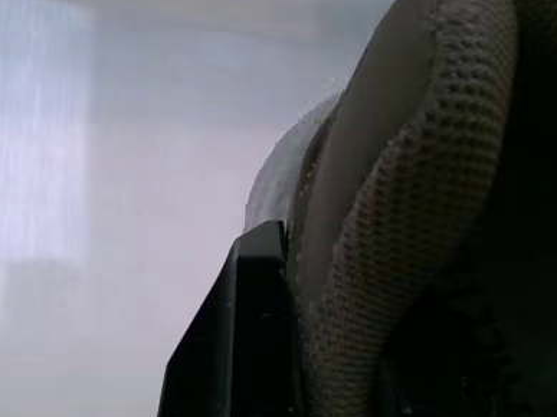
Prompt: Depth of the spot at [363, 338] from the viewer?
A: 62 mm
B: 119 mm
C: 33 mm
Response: A

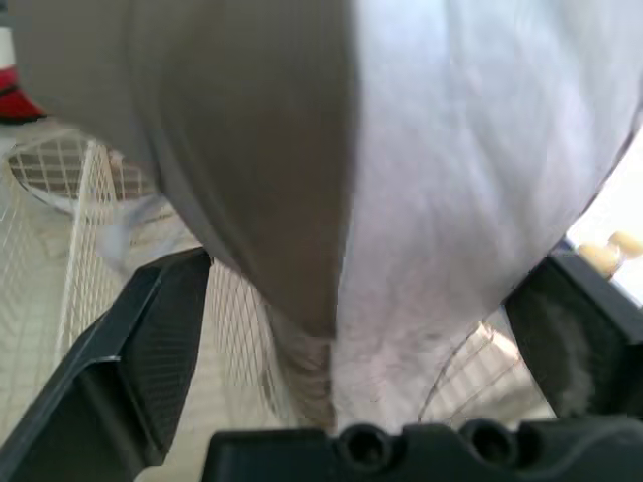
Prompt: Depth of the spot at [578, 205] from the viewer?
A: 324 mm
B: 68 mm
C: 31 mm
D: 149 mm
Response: B

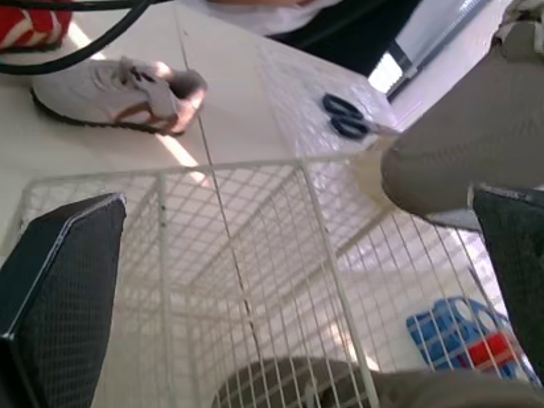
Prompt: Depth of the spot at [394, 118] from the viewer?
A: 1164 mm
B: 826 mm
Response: B

